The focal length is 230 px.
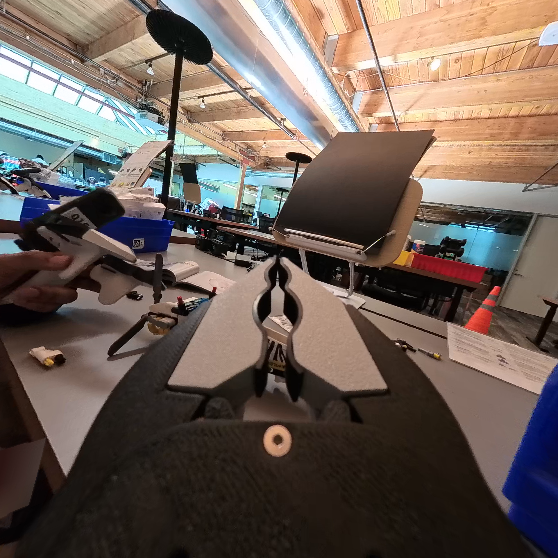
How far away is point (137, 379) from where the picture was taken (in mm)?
66

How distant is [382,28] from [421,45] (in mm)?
558

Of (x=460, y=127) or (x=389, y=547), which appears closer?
(x=389, y=547)

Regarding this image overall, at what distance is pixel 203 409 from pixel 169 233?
0.824 m

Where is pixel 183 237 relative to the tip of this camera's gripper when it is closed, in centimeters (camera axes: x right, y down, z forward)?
(-42.4, -17.0, 88.9)

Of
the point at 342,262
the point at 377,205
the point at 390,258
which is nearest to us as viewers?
the point at 390,258

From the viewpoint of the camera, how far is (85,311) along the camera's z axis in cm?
31.2

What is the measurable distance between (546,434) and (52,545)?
0.226m

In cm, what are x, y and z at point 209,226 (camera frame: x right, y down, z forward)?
(-83.5, -63.3, 280.9)

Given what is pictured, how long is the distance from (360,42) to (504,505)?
4.312 meters

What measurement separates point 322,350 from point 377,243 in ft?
1.651

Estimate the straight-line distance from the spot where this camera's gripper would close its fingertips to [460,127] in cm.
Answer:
611.3

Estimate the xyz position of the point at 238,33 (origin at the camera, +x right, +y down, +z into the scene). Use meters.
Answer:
(-0.412, -2.491, 2.376)

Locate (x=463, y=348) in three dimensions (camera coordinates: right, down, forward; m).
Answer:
(0.368, 0.139, 0.468)

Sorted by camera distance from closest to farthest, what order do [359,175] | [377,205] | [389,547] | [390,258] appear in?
[389,547] → [390,258] → [377,205] → [359,175]

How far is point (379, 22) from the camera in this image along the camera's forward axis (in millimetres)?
2816

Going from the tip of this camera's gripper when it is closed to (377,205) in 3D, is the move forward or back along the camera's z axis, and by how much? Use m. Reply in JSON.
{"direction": "forward", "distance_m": 0.398}

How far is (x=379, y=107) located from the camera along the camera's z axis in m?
4.024

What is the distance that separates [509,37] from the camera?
89.96 inches

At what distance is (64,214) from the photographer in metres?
0.309

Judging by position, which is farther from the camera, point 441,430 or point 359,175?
point 359,175

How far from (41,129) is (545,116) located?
947.7 cm

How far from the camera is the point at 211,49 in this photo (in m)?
1.564

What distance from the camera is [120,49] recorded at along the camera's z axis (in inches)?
154.76

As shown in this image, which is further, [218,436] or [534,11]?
[534,11]

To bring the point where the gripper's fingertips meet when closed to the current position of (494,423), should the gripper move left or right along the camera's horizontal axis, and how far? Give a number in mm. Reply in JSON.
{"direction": "right", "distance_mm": 240}

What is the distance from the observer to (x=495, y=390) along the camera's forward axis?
33.1 centimetres
